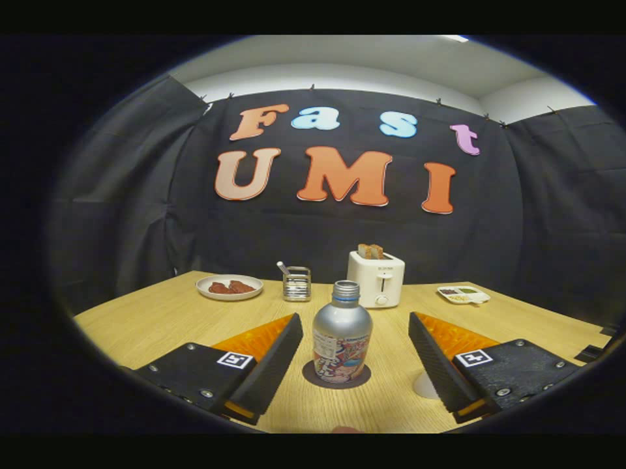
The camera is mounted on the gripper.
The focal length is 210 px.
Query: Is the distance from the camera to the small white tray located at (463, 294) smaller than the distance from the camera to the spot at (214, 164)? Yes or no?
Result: yes
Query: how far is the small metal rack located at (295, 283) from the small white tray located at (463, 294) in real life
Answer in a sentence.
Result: The small white tray located at (463, 294) and the small metal rack located at (295, 283) are 20.6 in apart.
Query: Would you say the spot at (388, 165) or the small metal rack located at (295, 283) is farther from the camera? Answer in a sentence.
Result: Between the small metal rack located at (295, 283) and the spot at (388, 165), the one that lies farther from the camera is the spot at (388, 165).
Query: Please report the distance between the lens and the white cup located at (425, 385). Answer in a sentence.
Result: The range from the camera to the white cup located at (425, 385) is 6.9 in.
